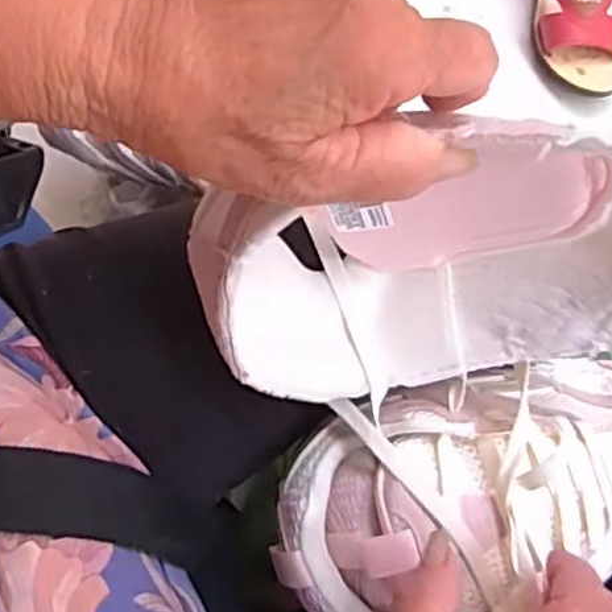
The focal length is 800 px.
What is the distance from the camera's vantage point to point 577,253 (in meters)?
0.32

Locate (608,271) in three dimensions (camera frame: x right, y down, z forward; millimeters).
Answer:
(116, -15, 311)

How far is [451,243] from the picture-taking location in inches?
13.29

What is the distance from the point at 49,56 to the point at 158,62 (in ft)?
0.10

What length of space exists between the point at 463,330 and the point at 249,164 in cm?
16.9

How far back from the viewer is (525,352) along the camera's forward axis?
33.7 centimetres

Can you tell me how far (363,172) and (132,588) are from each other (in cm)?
19.7

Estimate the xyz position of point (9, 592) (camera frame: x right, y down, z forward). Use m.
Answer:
(-0.098, 0.093, 0.276)

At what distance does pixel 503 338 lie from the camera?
34.2 centimetres

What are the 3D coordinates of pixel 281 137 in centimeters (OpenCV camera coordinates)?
(-0.6, -4.5, 20.6)

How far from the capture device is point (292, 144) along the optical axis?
0.21 metres

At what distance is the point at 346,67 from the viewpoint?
0.20 metres

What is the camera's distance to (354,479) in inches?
14.68

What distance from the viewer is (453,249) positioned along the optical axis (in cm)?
33.8

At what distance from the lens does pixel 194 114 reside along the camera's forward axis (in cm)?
20.3

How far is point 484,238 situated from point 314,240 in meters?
0.07
